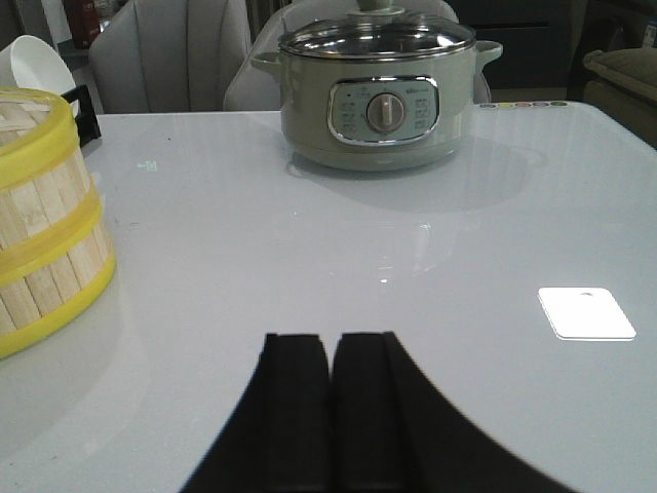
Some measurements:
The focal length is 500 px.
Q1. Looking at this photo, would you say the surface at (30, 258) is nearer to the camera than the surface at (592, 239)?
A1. yep

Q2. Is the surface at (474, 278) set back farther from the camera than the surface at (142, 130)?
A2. nope

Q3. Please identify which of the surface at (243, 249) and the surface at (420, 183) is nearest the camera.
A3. surface at (243, 249)

